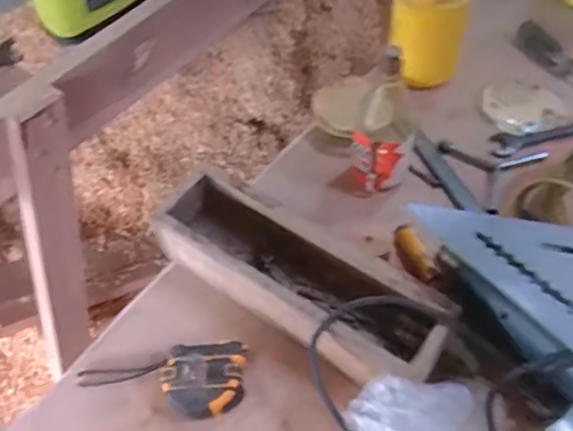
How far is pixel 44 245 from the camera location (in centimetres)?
103.1

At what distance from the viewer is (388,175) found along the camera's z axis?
70.5 cm

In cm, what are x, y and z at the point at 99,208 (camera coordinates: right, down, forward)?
(-47.5, -1.9, 152.8)

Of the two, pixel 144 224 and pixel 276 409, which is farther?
pixel 144 224

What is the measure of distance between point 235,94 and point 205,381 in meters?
1.000

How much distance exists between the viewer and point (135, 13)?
3.301 feet

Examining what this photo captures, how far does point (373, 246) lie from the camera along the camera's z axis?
632mm

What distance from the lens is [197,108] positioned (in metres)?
1.435

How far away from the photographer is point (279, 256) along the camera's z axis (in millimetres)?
638

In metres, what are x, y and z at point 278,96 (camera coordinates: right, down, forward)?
(-0.021, -0.296, 1.496)

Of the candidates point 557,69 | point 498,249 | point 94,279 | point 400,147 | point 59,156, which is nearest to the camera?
point 498,249

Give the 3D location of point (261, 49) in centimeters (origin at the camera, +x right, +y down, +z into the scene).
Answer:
(-5.9, -38.8, 141.0)

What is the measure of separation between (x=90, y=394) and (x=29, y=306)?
72.1 centimetres

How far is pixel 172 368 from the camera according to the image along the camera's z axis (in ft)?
1.883

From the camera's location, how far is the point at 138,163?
4.862ft

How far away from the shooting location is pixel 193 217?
68.9 cm

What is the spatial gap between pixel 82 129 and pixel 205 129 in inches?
18.33

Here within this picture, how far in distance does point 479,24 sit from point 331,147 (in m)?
0.310

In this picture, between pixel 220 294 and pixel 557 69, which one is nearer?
pixel 220 294

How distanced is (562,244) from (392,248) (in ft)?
0.553

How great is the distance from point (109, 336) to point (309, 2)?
114.1cm

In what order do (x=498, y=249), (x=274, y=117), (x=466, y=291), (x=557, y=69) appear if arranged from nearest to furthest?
(x=498, y=249)
(x=466, y=291)
(x=557, y=69)
(x=274, y=117)

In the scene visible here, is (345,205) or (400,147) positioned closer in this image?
(400,147)
